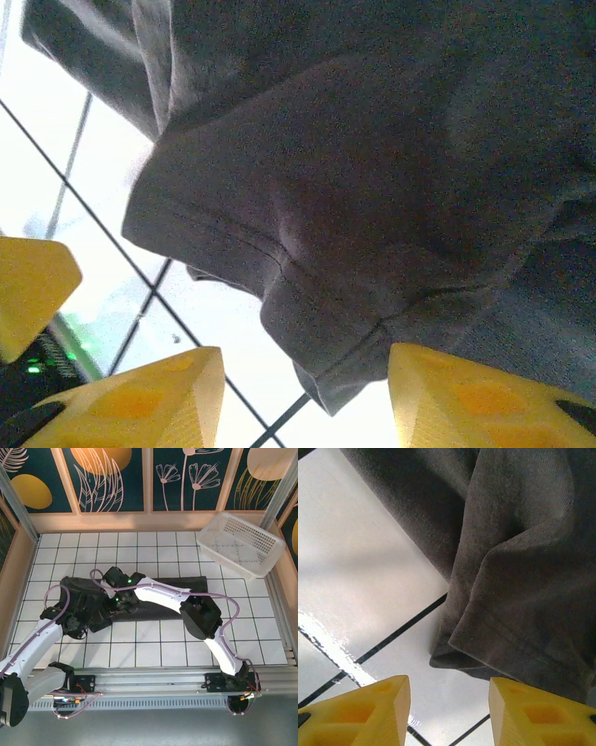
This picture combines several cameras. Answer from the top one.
Centering the claw on the t-shirt near (373, 168) means moving it 0.8 inches right and 1.5 inches up.
The fingertips would draw even with the t-shirt near (373, 168) after a forward move of 1.7 inches.
